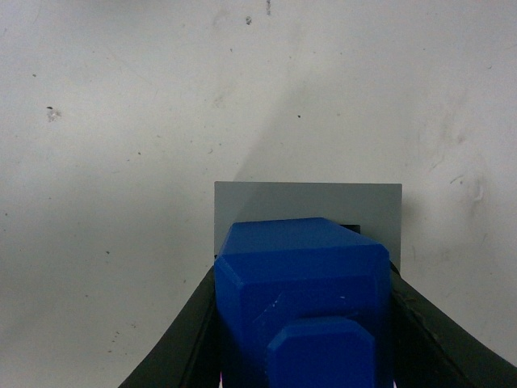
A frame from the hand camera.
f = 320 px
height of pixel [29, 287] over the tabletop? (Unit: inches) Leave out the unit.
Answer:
0.0
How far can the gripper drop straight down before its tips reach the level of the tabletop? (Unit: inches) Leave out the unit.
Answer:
5.1
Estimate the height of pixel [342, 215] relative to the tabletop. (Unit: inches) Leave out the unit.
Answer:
3.1
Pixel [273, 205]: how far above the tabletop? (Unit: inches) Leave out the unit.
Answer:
3.1
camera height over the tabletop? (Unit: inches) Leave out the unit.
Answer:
9.1
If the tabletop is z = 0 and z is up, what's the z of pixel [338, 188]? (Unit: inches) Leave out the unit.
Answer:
3.2
